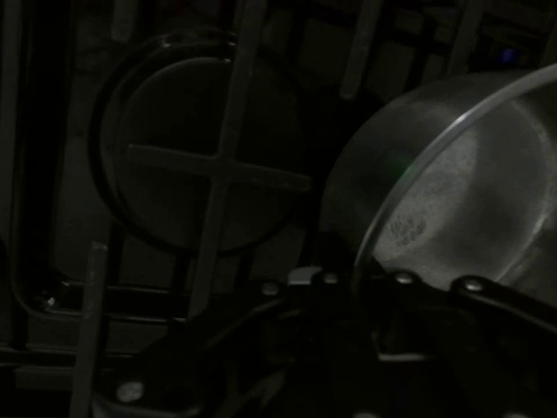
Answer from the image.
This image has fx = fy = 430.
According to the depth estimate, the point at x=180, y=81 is 21.6 cm from the camera.
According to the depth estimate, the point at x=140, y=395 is 8.2 cm from the camera.
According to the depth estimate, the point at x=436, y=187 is 21.8 cm from the camera.
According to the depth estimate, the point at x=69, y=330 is 24.3 cm from the camera.
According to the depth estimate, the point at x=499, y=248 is 23.4 cm from the camera.
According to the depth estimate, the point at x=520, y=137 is 21.0 cm from the camera.
